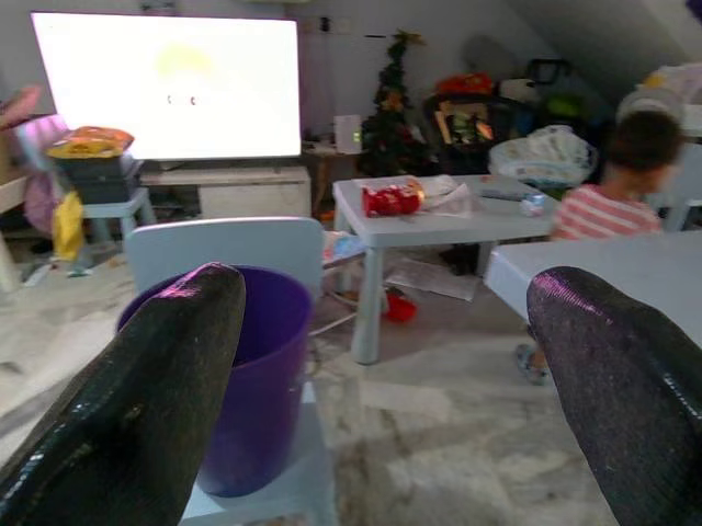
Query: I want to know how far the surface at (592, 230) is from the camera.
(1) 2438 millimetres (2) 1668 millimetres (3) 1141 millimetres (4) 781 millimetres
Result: 3
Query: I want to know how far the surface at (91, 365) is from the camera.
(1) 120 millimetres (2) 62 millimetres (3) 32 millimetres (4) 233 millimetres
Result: 2
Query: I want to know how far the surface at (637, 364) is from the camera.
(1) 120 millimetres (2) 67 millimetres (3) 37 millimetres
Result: 2
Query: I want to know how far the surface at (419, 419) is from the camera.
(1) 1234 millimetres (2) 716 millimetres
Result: 1
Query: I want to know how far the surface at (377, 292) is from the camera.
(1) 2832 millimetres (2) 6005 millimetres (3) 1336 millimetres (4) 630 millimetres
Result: 3
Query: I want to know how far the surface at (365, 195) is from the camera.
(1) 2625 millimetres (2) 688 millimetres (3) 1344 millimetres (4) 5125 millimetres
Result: 3
